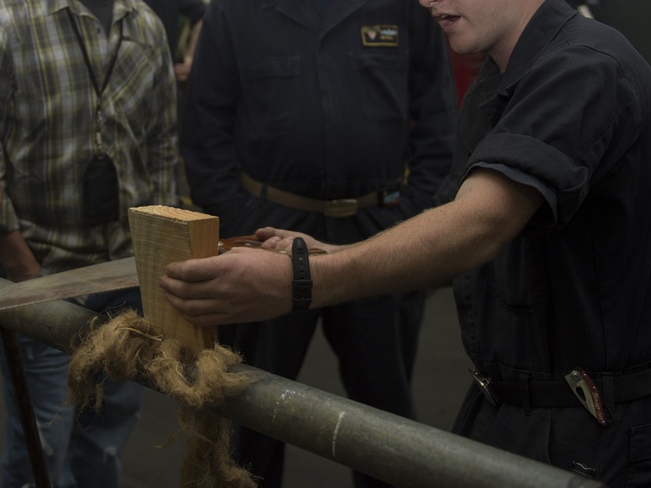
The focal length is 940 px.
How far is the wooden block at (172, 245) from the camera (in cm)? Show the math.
Opposite edges: (190, 210), (190, 350)
Actual size: about 20.6 cm
Size in pixels = 350 - 210 = 140 px
Depth = focal length * actual size / size in pixels = 940 * 20.6 / 140 = 138.3 cm
